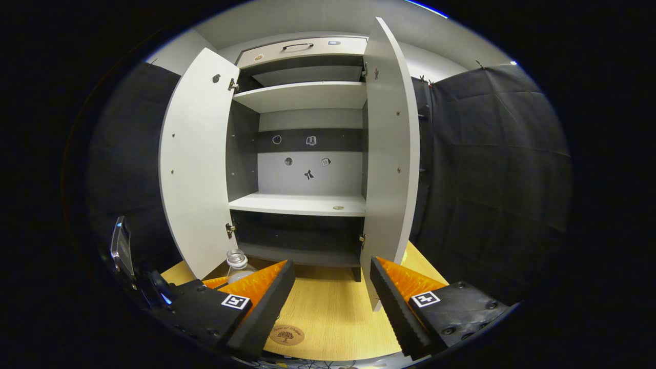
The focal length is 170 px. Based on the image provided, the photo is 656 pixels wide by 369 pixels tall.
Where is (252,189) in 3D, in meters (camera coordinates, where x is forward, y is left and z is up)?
(0.670, 0.337, -0.006)

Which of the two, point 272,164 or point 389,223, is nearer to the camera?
point 389,223

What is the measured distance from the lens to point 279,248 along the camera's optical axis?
593 millimetres

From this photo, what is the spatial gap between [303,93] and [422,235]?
1.350 m

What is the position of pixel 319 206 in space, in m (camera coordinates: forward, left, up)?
(0.511, 0.031, -0.065)

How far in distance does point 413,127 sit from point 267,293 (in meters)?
0.256

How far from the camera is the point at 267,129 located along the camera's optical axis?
2.195 ft

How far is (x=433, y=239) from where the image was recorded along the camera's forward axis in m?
1.008

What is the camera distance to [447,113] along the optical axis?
0.856 m

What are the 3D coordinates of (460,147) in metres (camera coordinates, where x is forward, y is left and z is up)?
(0.781, -0.865, 0.304)

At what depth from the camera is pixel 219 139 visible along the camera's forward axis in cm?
41.2

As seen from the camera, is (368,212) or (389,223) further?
(368,212)

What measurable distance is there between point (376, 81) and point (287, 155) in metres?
0.502

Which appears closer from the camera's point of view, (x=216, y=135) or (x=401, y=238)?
(x=401, y=238)

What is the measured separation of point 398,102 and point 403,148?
0.088 m

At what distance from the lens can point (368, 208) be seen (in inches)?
17.53

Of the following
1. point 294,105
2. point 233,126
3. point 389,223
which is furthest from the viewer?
point 294,105

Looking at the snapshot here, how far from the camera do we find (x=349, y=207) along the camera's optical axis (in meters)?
0.501

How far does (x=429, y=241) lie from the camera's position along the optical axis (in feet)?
3.444

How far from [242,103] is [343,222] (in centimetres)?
75.0

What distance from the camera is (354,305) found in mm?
414

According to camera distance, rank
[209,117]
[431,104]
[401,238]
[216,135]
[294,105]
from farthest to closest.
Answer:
[431,104] → [294,105] → [216,135] → [209,117] → [401,238]

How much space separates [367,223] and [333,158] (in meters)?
0.366
